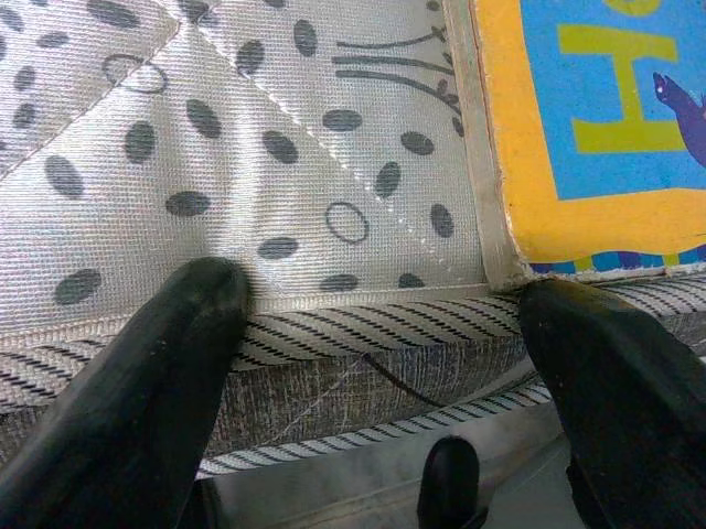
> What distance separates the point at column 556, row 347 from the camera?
The point at column 556, row 347 sits about 3.3 inches away.
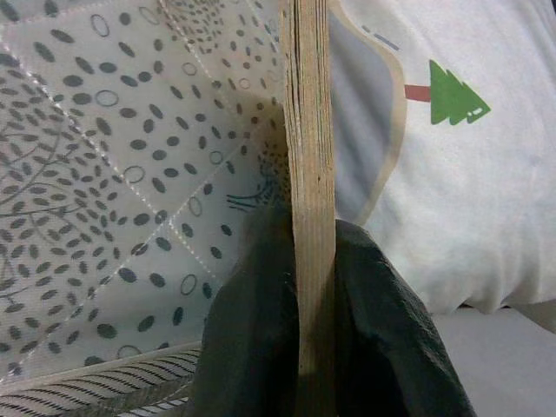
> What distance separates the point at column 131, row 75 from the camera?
The point at column 131, row 75 sits about 7.1 inches away.
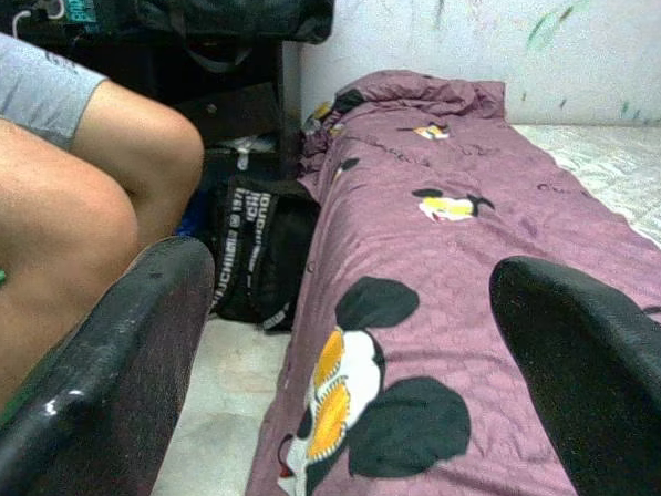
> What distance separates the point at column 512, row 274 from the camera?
The point at column 512, row 274 sits about 3.8 inches away.
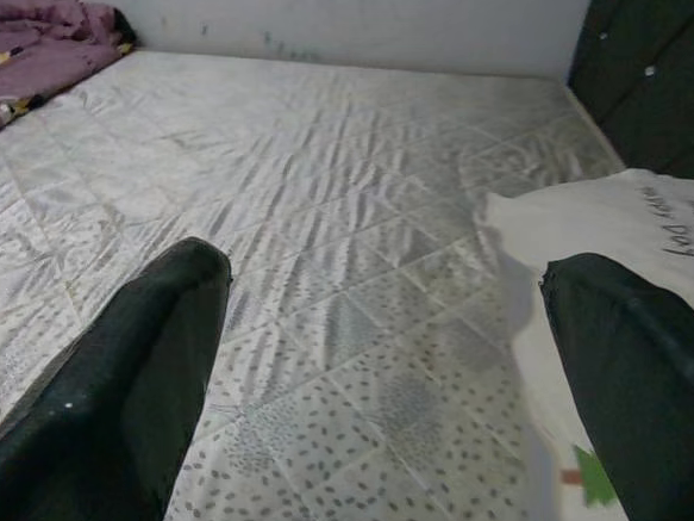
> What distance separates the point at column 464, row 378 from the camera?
The point at column 464, row 378 sits about 21.7 inches away.
